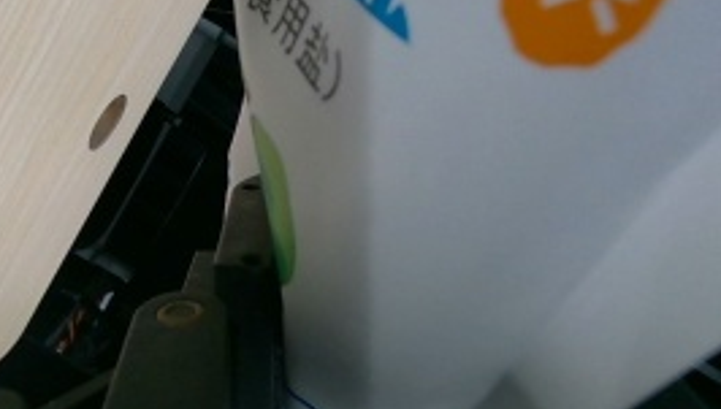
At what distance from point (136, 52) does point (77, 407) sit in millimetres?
387

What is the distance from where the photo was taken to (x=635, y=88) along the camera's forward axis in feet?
0.156

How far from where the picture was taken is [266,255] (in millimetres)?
89

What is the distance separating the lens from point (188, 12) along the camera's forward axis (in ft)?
1.534

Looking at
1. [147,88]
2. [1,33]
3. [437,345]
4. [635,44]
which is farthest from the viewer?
[147,88]

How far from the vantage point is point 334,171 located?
2.50 inches

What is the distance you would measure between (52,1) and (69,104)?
0.096 m

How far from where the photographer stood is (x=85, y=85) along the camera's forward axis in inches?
13.89

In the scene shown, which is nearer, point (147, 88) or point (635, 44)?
point (635, 44)

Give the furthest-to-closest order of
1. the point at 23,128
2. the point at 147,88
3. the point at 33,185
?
1. the point at 147,88
2. the point at 33,185
3. the point at 23,128

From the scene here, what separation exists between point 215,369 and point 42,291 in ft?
1.751

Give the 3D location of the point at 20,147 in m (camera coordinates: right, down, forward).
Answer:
(-0.193, -0.032, 0.314)

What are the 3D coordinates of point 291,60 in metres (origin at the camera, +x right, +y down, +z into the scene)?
(-0.007, -0.015, 0.062)

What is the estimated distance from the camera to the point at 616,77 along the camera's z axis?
48 mm

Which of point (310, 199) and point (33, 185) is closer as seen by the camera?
point (310, 199)

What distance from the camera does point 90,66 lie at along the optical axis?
34.3 cm

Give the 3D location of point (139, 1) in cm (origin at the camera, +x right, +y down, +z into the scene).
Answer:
(-14.1, -13.0, 35.9)

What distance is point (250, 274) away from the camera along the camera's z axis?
8.5cm

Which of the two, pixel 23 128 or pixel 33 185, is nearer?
pixel 23 128

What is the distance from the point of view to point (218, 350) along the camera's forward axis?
6.9 centimetres

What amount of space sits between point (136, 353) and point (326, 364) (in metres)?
0.025

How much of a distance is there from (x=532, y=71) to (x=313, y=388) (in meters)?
0.054
